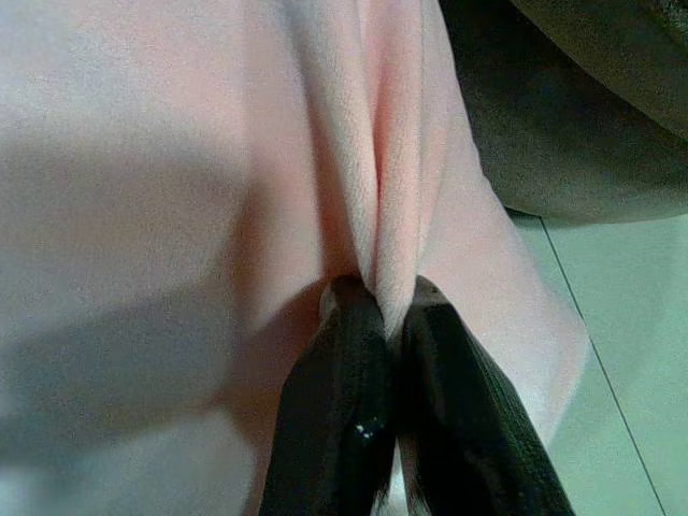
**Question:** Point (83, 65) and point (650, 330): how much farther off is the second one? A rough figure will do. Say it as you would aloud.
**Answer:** forty-two centimetres

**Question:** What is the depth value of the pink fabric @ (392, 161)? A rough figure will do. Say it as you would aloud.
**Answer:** eight centimetres

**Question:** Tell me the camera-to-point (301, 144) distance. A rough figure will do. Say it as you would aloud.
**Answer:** nine centimetres

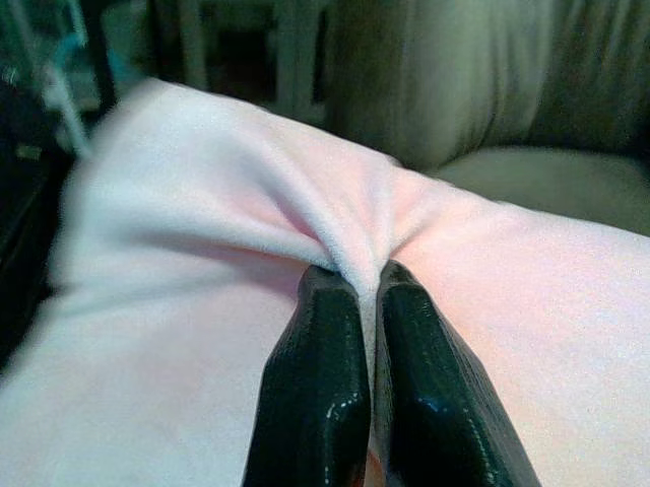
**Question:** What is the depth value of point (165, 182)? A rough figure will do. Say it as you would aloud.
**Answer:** twelve centimetres

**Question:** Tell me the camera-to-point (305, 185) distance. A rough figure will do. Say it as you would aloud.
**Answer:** eleven centimetres

